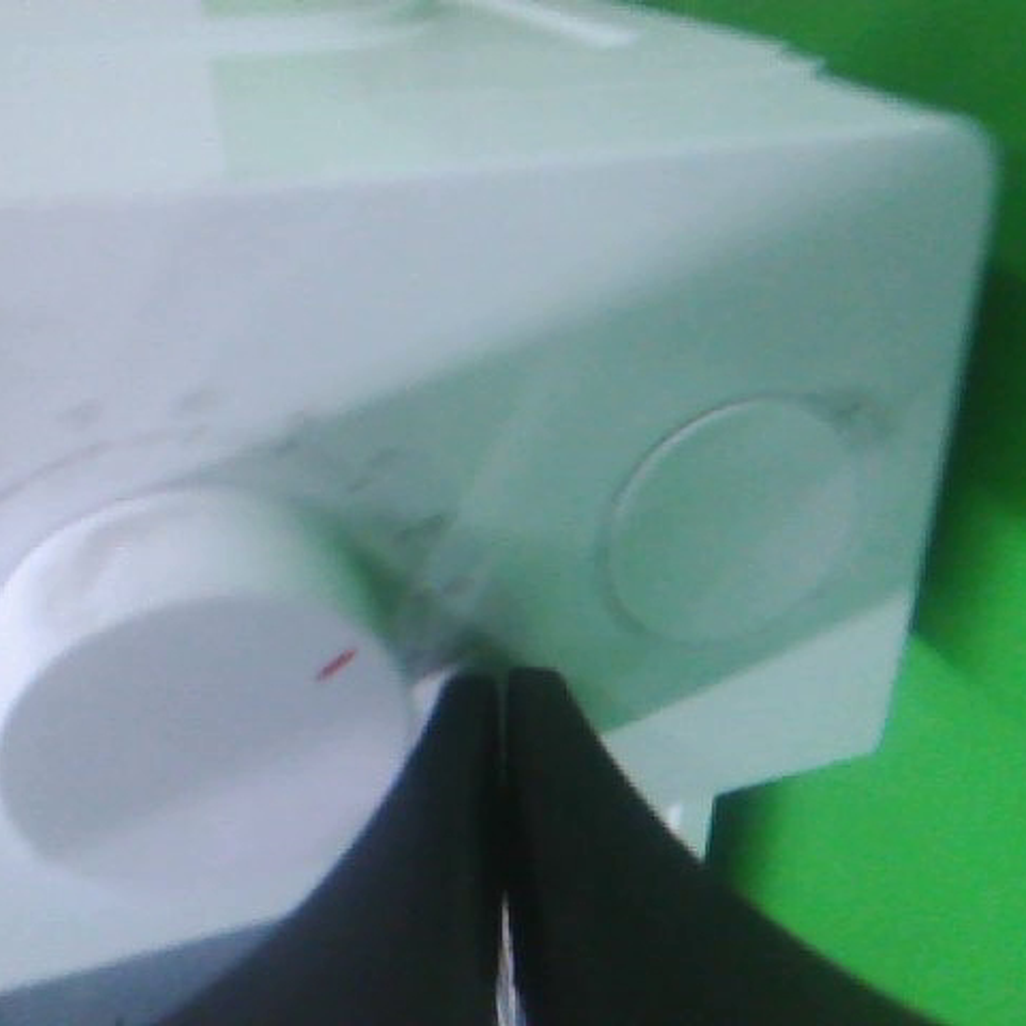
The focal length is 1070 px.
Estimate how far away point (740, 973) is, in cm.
6.6
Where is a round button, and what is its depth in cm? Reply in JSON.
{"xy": [734, 518], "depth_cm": 12.0}
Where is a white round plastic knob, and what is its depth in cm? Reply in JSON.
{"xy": [201, 714], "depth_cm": 9.2}
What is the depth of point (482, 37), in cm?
15.2
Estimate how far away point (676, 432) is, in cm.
11.2
